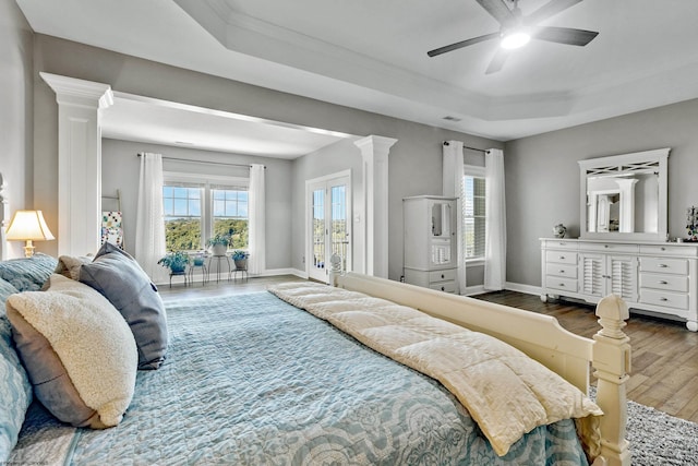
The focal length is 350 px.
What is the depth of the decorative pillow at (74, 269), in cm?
134.0
